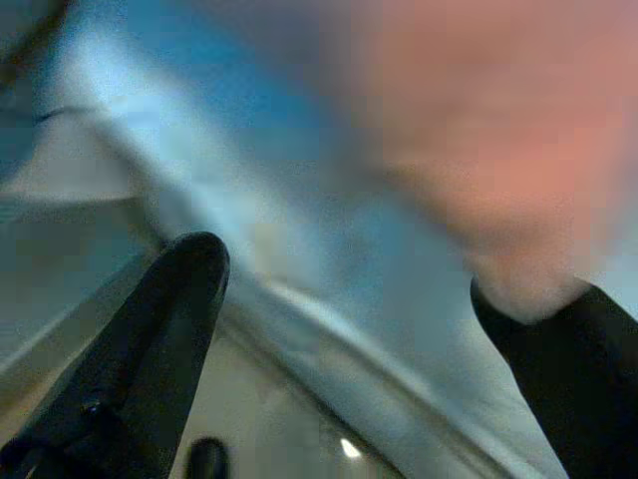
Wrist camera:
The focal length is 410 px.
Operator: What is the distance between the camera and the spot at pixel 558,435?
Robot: Roughly 8 cm from the viewpoint.
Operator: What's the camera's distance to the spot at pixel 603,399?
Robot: Its depth is about 7 cm.
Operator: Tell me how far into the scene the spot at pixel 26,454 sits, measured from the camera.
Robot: Depth: 5 cm.
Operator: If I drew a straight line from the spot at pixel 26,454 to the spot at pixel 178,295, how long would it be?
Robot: ~3 cm
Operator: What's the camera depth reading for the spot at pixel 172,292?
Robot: Somewhere near 7 cm.
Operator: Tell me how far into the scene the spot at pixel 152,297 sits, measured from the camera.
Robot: 7 cm.
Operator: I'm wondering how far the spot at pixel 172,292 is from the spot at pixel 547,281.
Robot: I get 7 cm.
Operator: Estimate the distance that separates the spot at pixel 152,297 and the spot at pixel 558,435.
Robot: Best guess: 8 cm.
